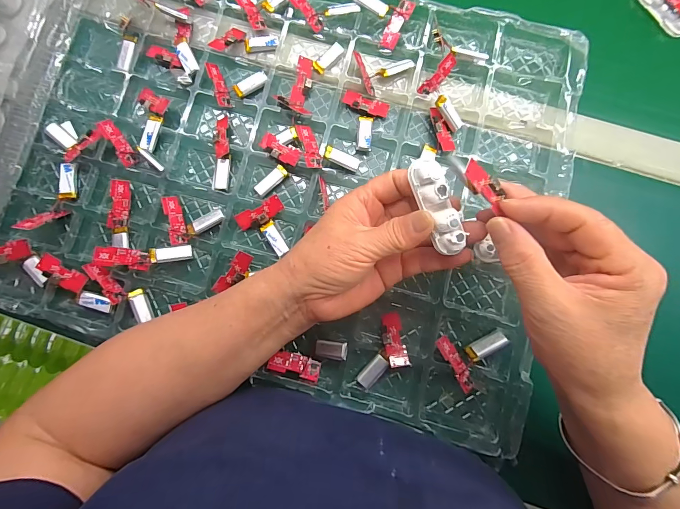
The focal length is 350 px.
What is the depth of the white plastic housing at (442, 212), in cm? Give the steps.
Edge pixels: (420, 157), (456, 255)
Physical span ≈ 6.4 cm
Apparent span = sqrt((456 - 420)^2 + (255 - 157)^2) = 104 px
Depth = focal length * physical span / apparent span = 350 * 6.4 / 104 = 21.5 cm
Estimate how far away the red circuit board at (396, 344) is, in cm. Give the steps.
Edge pixels: (387, 313), (400, 368)
Physical span ≈ 4.7 cm
Apparent span = sqrt((400 - 387)^2 + (368 - 313)^2) = 57 px
Depth = focal length * physical span / apparent span = 350 * 4.7 / 57 = 28.9 cm
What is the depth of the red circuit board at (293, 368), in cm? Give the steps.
Edge pixels: (269, 359), (319, 373)
Physical span ≈ 4.5 cm
Apparent span = sqrt((319 - 269)^2 + (373 - 359)^2) = 52 px
Depth = focal length * physical span / apparent span = 350 * 4.5 / 52 = 30.3 cm
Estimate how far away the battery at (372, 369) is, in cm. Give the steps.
Edge pixels: (385, 358), (359, 385)
Physical span ≈ 3.2 cm
Apparent span = sqrt((385 - 359)^2 + (385 - 358)^2) = 37 px
Depth = focal length * physical span / apparent span = 350 * 3.2 / 37 = 30.3 cm
